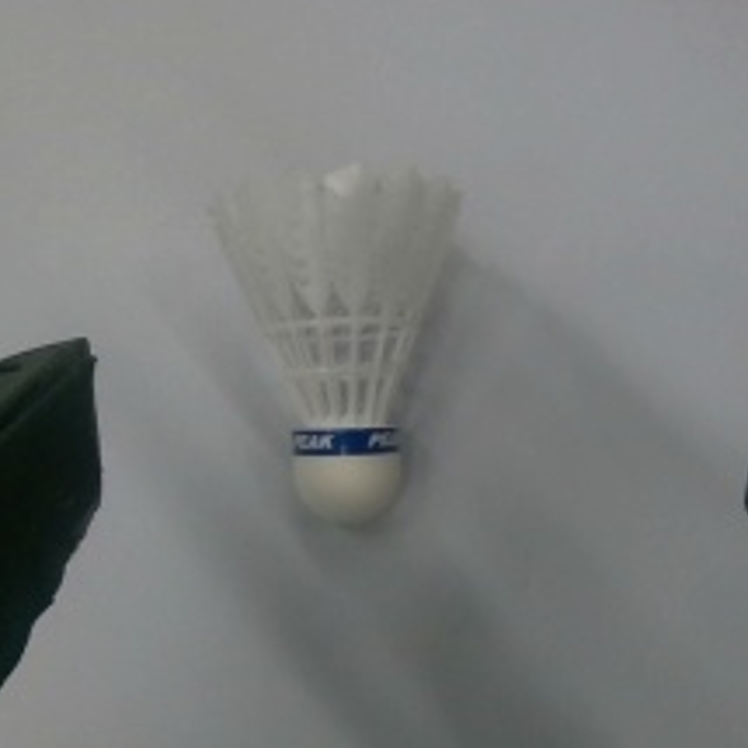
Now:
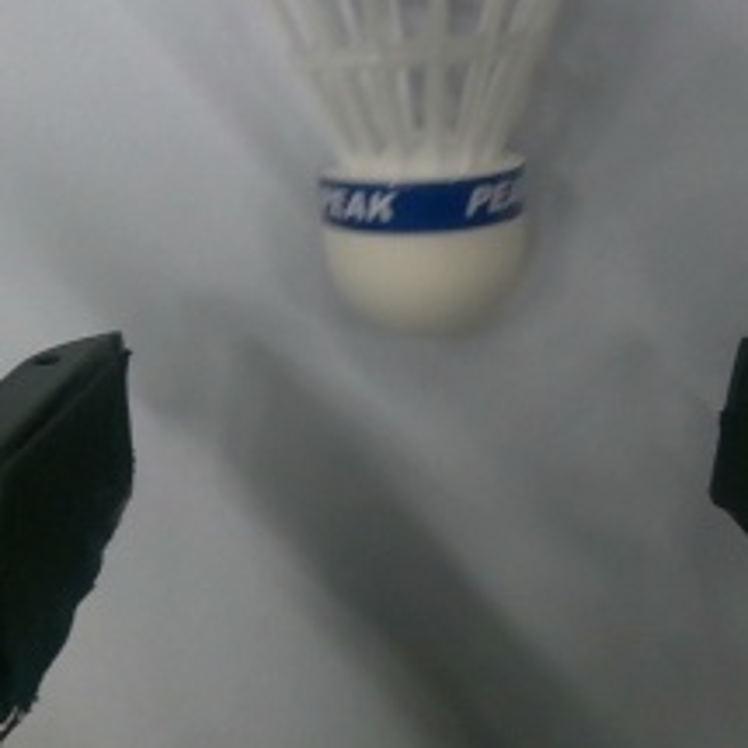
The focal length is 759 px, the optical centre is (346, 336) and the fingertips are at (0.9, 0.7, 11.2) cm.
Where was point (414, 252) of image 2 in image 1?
[342, 465]
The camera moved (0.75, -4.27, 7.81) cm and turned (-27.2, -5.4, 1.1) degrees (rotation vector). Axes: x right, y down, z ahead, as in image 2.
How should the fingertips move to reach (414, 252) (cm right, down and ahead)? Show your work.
Match in image 1: (342, 465)
Lens distortion: small
Corrected for the turn = (342, 465) rotated by (27.2, 5.4, -1.1) degrees = (415, 95)
Shift in y = 95 - 252 = -157 px
Pixels from centre = 95 - 336 = -241 px
Depth = (focal length * move down - pixels from centre * move ahead) / shift = (759 * (-4.27) - (-241) * 7.81) / (-157) = (-3240.93 - (-1882.21)) / (-157) = -1358.72 / (-157) = 8.7 cm
Right of the camera = (x - centre x) * depth / focal length = (414 - 346) * 8.7 / 759 = 0.8 cm
Down from the camera = (y - centre y) * depth / focal length = (252 - 336) * 8.7 / 759 = -1.0 cm
Offset = (right, down, depth) - fingertips = (0.8, -1.0, 8.7) - (0.9, 0.7, 11.2) = (-0.1, -1.7, -2.5) cm
Would closing now pinch that exact spot? no
